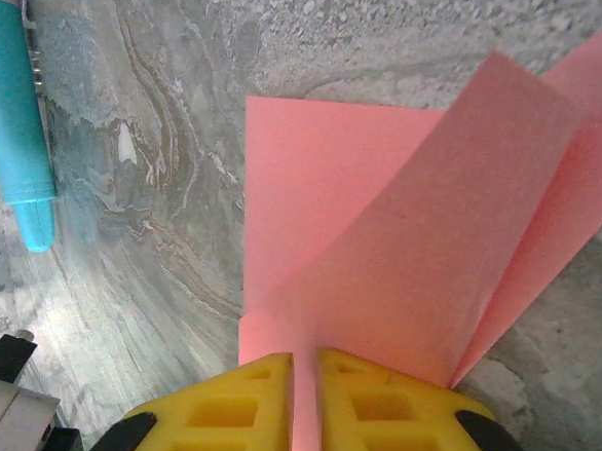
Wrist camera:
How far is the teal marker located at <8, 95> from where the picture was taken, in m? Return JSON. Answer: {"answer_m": 0.262}
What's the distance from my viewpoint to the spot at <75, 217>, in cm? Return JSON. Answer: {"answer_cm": 26.4}
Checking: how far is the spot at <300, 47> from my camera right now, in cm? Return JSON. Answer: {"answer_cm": 8.9}
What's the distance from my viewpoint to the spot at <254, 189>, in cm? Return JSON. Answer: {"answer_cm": 10.9}
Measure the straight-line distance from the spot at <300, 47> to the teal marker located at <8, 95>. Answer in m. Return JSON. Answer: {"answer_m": 0.263}
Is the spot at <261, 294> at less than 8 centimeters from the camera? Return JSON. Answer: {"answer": false}
